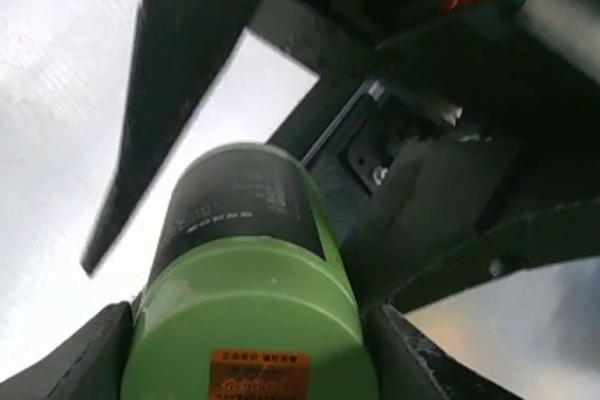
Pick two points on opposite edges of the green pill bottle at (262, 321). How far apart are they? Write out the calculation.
Actual span ≈ 4.4 cm
Endpoints: (130, 358), (351, 297)
Apparent span = √((351 − 130)² + (358 − 297)²) = 229 px
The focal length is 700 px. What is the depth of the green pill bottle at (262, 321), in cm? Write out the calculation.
Distance = focal length × actual span / apparent span = 700 × 4.4 / 229 = 13.4 cm
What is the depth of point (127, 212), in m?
0.17
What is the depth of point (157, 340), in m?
0.13
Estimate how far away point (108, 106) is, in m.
0.42
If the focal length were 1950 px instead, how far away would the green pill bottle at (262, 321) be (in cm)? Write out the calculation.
Distance = focal length × actual span / apparent span = 1950 × 4.4 / 229 = 37.5 cm
